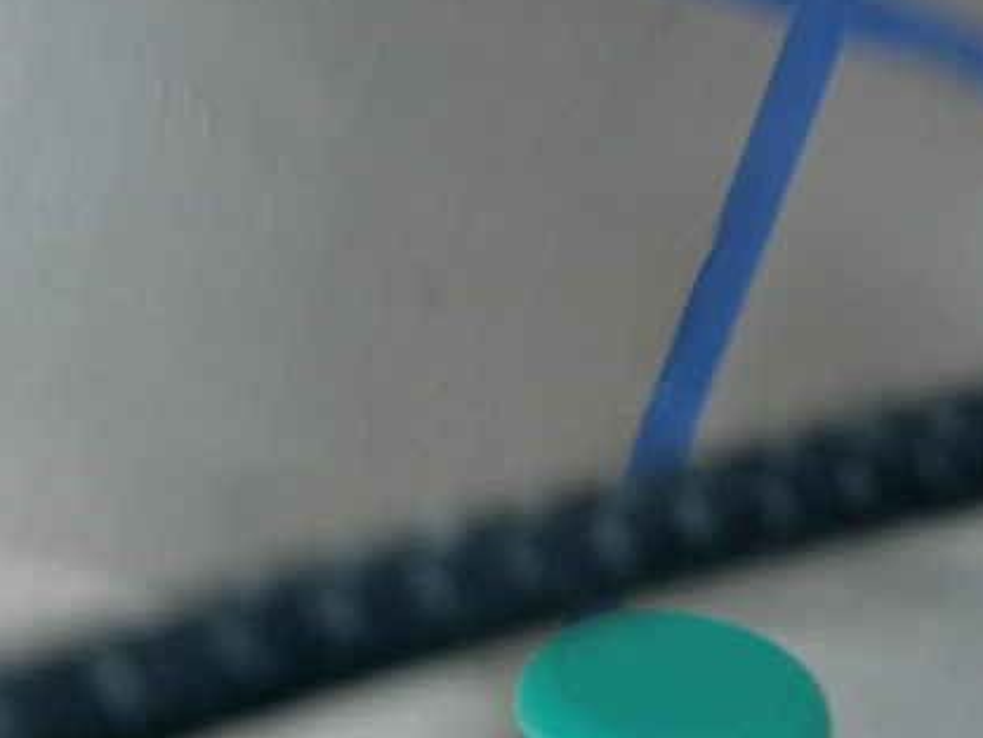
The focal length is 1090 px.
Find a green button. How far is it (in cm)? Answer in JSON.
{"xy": [673, 710], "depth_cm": 14.7}
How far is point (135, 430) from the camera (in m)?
0.220
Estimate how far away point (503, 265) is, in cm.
21.3
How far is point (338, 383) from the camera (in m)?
0.217
